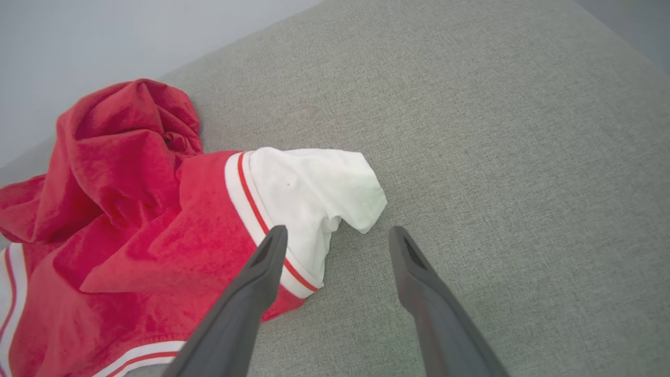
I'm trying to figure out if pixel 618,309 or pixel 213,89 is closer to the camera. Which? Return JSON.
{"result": "pixel 618,309"}
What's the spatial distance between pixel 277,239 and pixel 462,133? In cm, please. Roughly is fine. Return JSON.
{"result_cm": 17}
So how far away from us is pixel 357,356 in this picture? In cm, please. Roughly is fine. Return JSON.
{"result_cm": 16}
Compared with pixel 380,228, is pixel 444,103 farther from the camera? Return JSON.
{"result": true}
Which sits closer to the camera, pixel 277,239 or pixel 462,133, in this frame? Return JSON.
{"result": "pixel 277,239"}
